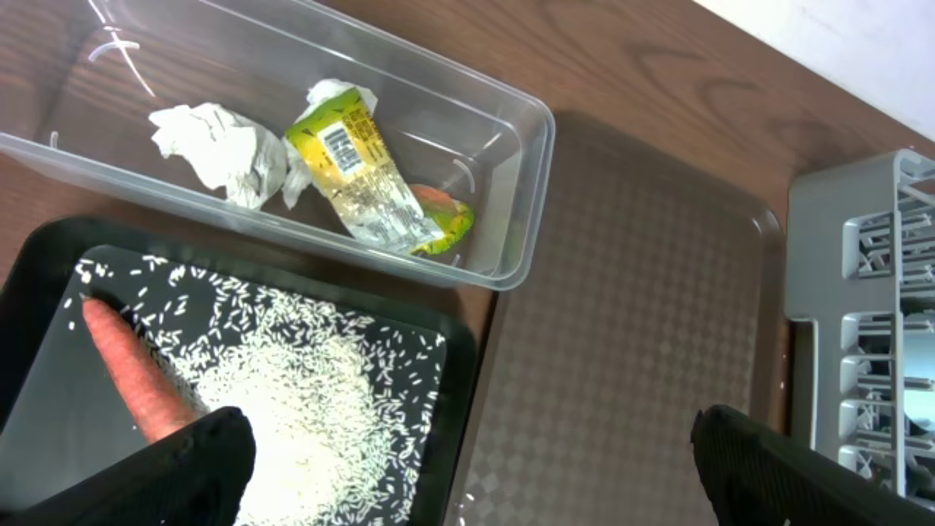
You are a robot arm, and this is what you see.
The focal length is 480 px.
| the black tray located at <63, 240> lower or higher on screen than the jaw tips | Higher. |
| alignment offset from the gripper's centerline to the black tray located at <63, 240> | 25.4 cm to the left; 4.3 cm down. |
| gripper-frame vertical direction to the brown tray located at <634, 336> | Down. |
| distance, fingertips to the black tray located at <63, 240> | 32.4 cm. |
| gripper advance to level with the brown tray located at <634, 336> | 28.7 cm. |
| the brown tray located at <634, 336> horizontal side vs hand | Right. |
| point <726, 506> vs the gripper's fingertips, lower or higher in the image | Lower. |
